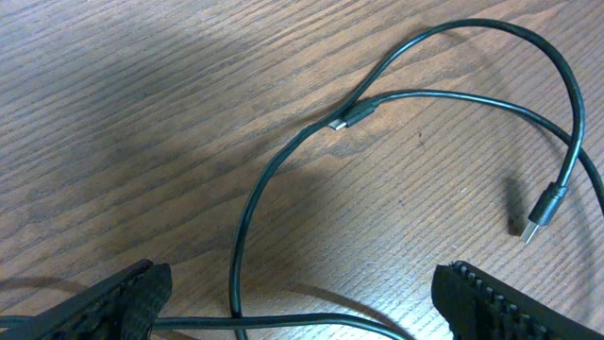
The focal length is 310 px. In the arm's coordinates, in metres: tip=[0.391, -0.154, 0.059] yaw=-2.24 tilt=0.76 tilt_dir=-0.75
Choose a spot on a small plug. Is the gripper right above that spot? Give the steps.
Small plug: at (552, 196)
Where the gripper would land: (293, 273)
Offset right in the picture: about 0.136 m
Offset up in the picture: about 0.040 m
Picture right, in the arm's axes = (cos(yaw), sin(yaw)) = (cos(-2.24), sin(-2.24)) = (-0.620, -0.784)
Picture up, in the arm's axes = (-sin(yaw), cos(yaw)) = (0.784, -0.620)
Move = offset right * picture right + offset up * picture up = 0.136 * (-0.620, -0.784) + 0.040 * (0.784, -0.620) = (-0.053, -0.131) m
Goal = tip + move = (0.391, -0.154) + (-0.053, -0.131) = (0.338, -0.285) m
Distance to move = sqrt((-0.053)^2 + (-0.131)^2) = 0.141 m
Lined up (within 0.02 m)? 0.141 >= 0.02, so no
